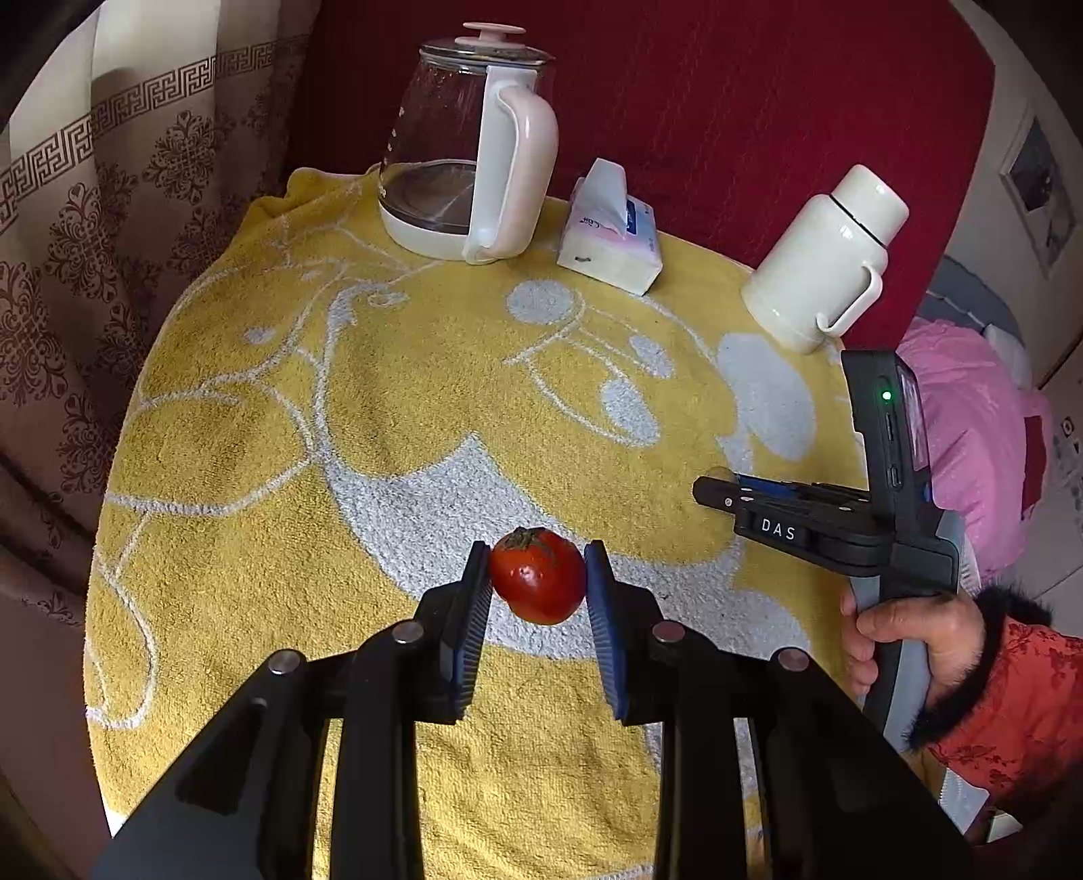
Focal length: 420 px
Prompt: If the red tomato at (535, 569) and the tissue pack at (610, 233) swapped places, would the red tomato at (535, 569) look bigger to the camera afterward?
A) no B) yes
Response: A

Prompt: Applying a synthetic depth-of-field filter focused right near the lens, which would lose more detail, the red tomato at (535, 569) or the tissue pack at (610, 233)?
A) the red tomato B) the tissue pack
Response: B

